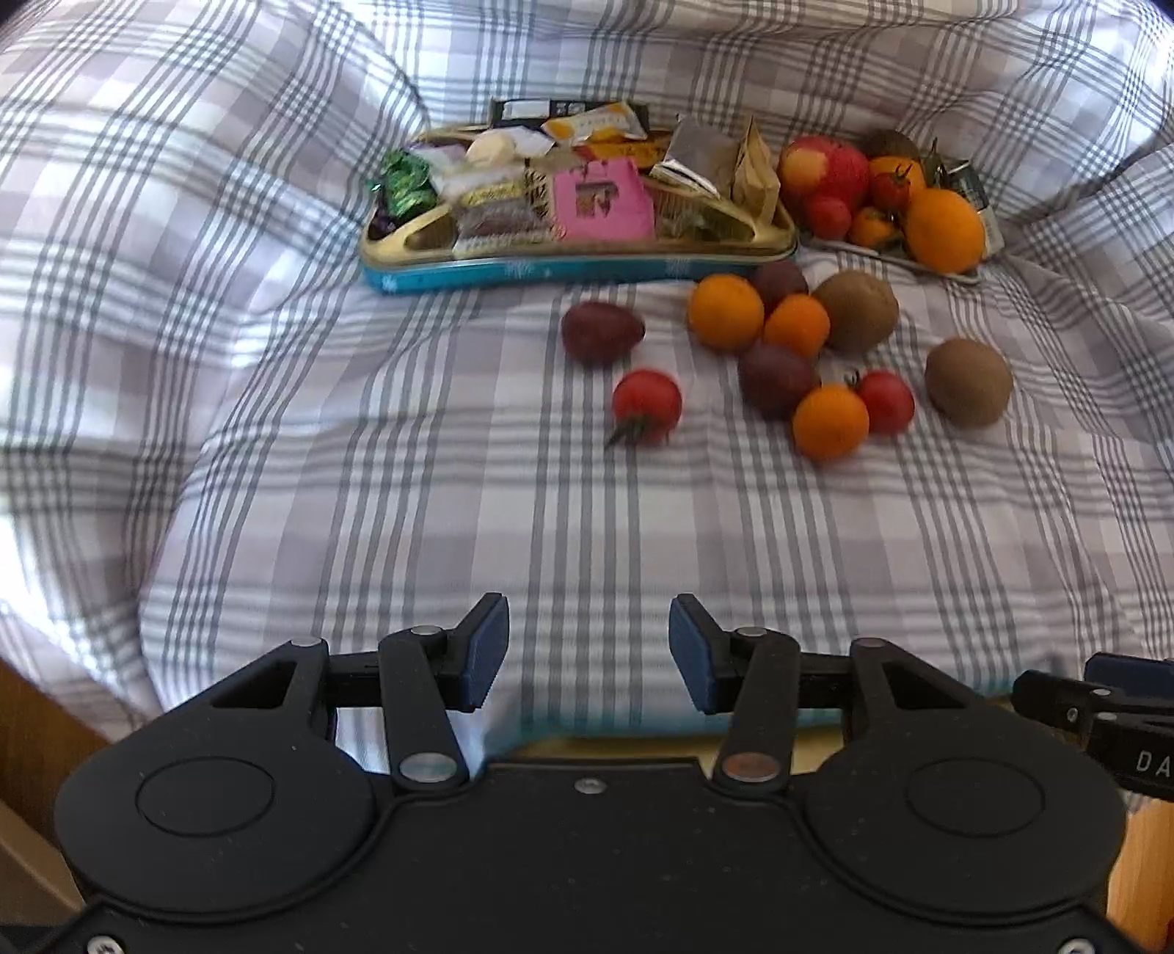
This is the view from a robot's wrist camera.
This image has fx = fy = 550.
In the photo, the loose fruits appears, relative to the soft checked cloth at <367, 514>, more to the right.
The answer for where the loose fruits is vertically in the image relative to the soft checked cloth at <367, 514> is up.
